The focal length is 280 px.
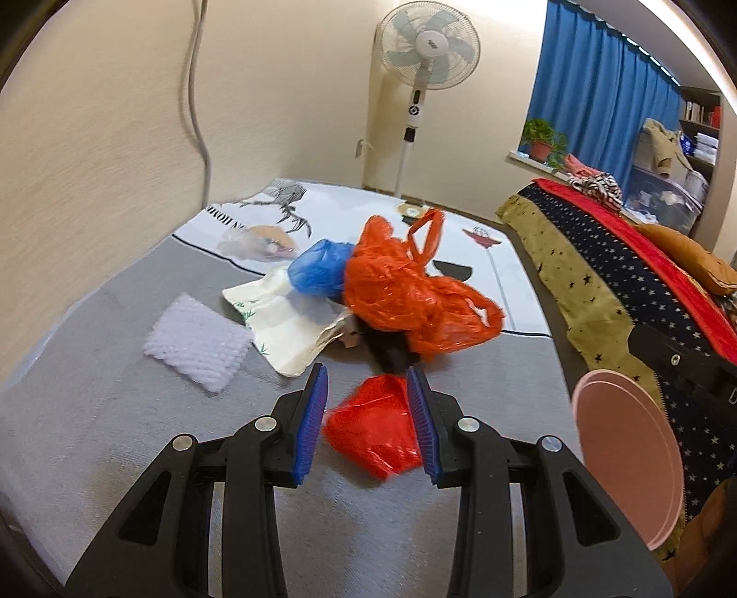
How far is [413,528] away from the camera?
12.2 centimetres

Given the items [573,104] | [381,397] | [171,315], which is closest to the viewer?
[381,397]

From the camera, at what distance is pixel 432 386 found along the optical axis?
212 mm

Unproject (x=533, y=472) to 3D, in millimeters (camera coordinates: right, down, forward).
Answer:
(48, 50, 61)

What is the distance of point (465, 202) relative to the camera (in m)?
1.455

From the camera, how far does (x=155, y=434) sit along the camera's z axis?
0.131 metres

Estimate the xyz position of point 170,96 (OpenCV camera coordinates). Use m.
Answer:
(-0.217, -0.225, 0.191)

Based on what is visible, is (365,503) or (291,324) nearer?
(365,503)

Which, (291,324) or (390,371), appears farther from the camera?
(291,324)

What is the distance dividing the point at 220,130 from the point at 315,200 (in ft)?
0.714

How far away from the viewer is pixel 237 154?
1.215 ft

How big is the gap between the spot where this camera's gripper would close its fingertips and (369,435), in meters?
0.043

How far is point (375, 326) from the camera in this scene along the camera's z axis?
0.643 ft

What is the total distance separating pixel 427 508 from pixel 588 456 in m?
0.353

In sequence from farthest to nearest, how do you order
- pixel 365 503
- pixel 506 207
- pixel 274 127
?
pixel 506 207, pixel 274 127, pixel 365 503

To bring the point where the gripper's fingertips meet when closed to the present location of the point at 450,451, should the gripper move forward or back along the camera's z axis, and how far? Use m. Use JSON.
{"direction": "back", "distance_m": 0.060}

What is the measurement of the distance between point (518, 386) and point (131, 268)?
403 millimetres

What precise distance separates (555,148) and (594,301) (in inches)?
61.86

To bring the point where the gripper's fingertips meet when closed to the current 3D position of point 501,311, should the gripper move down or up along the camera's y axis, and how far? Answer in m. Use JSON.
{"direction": "up", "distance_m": 0.026}

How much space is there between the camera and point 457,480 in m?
0.064

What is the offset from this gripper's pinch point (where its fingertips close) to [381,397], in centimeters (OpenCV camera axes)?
(0.8, 2.6, 4.0)

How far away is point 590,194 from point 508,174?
70.9 centimetres

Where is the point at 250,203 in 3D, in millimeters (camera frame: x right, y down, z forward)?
(-194, -161, 421)

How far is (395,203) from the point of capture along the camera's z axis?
1.673 ft

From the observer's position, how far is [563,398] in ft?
0.671

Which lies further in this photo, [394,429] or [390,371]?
[390,371]

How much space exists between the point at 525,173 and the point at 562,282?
1.046 meters
